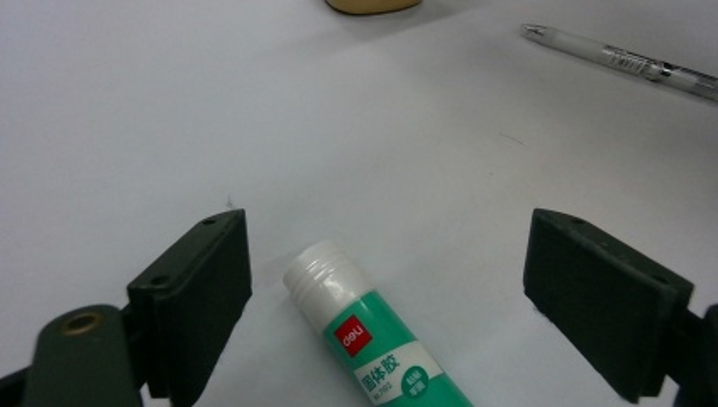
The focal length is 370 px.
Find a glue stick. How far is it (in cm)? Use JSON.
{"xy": [402, 379], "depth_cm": 11.3}
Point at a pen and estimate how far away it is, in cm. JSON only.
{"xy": [649, 68], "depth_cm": 23.8}
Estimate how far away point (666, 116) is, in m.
0.227
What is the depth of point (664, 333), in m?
0.064
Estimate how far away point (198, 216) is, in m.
0.167
